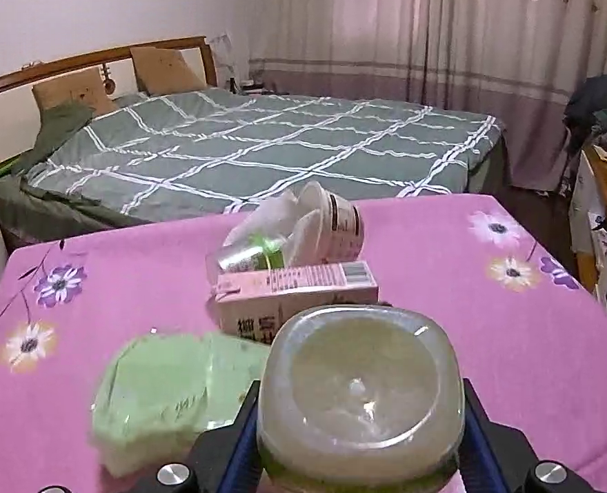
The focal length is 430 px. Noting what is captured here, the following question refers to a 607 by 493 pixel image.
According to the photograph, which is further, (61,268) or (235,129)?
(235,129)

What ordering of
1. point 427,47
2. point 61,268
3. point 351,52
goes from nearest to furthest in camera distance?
1. point 61,268
2. point 427,47
3. point 351,52

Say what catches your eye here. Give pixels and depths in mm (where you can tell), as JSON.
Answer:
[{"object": "pale plastic bottle", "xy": [359, 387], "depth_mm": 96}, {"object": "white tub", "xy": [335, 225], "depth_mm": 377}, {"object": "clear cup", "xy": [245, 256]}, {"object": "pink flowered tablecloth", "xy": [532, 346], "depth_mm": 307}, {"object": "pink carton", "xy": [297, 294], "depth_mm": 309}, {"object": "green packet", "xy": [159, 394], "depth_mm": 219}]

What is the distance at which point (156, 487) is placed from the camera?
0.070 metres

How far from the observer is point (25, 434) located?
243 millimetres

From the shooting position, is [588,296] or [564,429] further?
[588,296]

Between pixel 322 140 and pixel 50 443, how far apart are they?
1486 mm

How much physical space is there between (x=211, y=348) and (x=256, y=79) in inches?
141.11

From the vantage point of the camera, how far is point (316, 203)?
0.389m

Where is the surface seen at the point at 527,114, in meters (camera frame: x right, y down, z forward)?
(1.506, -0.956, 2.542)

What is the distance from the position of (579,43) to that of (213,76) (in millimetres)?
2636

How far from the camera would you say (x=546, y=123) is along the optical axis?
98.04 inches

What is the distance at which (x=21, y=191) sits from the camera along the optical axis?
4.817ft

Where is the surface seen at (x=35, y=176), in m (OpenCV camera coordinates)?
(-1.127, -0.314, 1.507)

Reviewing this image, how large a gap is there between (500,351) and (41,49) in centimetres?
256.4

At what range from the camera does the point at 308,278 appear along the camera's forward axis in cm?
32.1

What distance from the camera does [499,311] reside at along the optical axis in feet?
1.162

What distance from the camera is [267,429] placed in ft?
0.301
